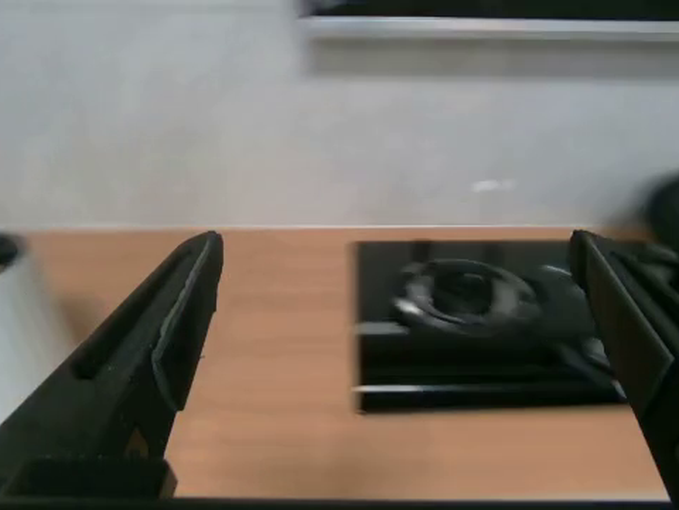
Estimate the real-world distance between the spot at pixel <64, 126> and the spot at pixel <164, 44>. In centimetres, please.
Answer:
24.1
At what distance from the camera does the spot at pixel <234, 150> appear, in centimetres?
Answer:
85.2
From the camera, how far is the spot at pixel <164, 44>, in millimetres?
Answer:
763
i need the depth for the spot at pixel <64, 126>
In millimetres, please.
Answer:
834
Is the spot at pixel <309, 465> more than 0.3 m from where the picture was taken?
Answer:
Yes.
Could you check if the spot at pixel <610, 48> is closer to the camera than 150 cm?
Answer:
Yes.
